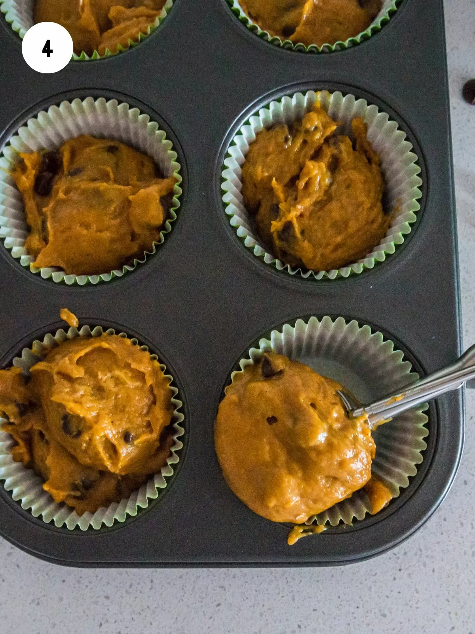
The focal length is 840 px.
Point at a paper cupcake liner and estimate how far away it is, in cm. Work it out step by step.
Position in the image: (367, 385)
Endpoints: (316, 318), (403, 487)
Size in pixels = √((403 − 316)² + (487 − 318)²) = 190 px
Real size ≈ 6.6 cm
Depth = focal length × real size / size in pixels = 840 × 6.6 / 190 = 29.2 cm
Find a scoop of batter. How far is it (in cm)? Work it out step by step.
Position in the image: (289, 441)
Endpoints: (240, 374), (335, 502)
Size in pixels = √((335 − 240)² + (502 − 374)²) = 159 px
Real size ≈ 5.0 cm
Depth = focal length × real size / size in pixels = 840 × 5.0 / 159 = 26.4 cm
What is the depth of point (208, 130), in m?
0.30
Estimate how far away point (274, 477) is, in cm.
26.1
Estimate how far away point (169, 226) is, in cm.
29.4
